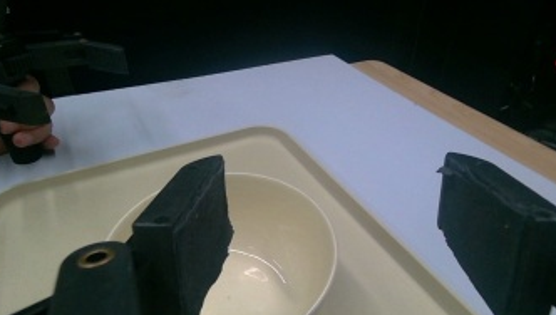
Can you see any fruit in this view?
No, there's no fruit.
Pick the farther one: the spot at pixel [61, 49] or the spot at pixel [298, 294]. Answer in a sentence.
Of the spot at pixel [61, 49] and the spot at pixel [298, 294], the one with the larger depth is the spot at pixel [61, 49].
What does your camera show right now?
A cream bowl sits on a cream tray on a white-topped table, with my dark gripper fingers in front and a hand holding a dark device at the left.
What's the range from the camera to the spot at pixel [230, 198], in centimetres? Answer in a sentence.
The spot at pixel [230, 198] appears at a camera distance of 25.1 cm.
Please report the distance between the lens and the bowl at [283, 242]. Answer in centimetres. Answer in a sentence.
From the viewpoint of this photo, the bowl at [283, 242] is 25.0 cm away.
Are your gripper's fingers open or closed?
They are open, with a wide gap between them.
